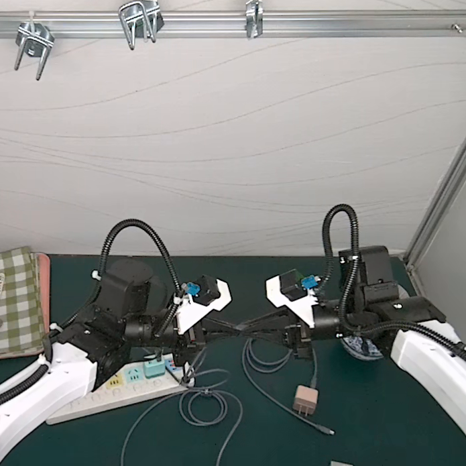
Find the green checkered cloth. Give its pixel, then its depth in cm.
(22, 309), 111.6 cm
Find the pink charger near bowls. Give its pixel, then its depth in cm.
(305, 397), 97.5 cm
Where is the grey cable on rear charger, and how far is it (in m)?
(245, 345), 1.060 m
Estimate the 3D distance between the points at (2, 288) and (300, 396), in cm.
71.3
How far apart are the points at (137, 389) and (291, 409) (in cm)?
30.8
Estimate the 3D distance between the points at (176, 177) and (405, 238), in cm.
59.9
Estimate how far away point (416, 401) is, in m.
0.561
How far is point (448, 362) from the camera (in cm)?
54.1
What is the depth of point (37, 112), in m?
0.972
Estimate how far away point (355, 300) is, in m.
0.664
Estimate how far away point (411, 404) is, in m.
0.561
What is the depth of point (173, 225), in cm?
119.3
